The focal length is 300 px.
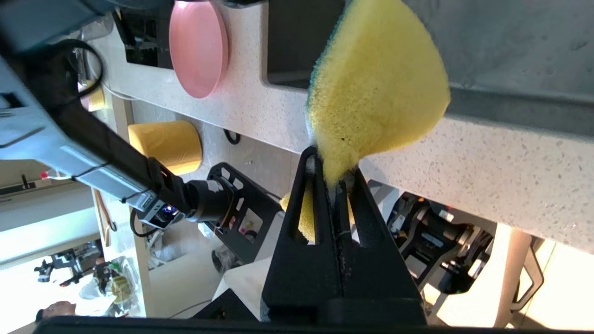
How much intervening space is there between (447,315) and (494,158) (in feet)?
3.164

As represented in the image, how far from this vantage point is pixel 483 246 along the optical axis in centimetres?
100.9

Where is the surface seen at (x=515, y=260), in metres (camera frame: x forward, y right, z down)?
(0.866, 0.639, 0.268)

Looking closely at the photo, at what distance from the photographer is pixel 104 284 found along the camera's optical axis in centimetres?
160.5

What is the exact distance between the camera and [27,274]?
12.693 ft

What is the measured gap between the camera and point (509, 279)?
2.907 ft

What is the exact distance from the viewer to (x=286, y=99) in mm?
481

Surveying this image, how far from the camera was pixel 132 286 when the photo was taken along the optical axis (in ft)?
4.887

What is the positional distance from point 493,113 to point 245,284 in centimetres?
33.7

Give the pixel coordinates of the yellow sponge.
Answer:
[376,83]

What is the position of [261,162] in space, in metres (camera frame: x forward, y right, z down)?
(1.957, -0.236, -0.039)

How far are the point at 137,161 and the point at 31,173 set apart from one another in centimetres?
343.9

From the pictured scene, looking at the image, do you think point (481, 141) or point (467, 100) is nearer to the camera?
point (481, 141)

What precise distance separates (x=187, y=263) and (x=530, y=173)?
218.5 centimetres

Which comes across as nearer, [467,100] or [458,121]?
[458,121]

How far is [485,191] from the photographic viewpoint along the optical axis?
312 mm

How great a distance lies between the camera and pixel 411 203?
3.566 feet

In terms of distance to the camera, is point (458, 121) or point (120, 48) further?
point (120, 48)

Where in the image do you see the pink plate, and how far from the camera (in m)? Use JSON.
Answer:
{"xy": [197, 50], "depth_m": 0.617}
